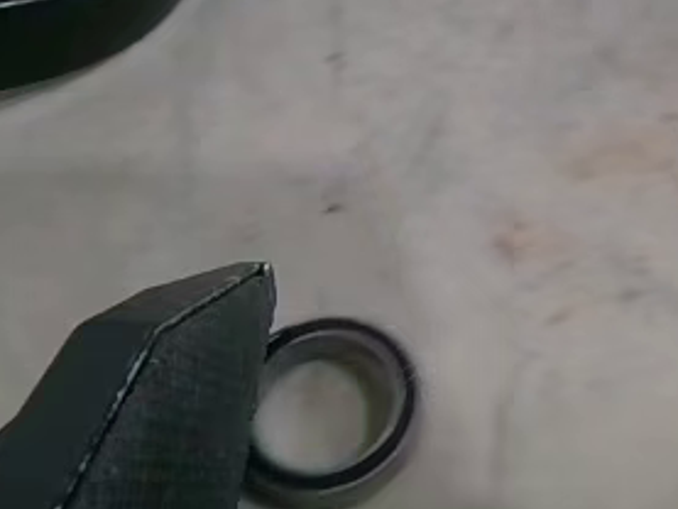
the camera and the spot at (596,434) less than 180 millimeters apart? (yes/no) yes
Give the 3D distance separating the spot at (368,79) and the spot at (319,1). ~19 millimeters
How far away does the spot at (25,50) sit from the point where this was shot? ~128 millimeters
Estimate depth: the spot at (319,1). ~151 millimeters
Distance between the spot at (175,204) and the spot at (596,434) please ~60 millimeters
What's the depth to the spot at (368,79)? ~139 millimeters
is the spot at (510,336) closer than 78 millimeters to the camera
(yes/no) no
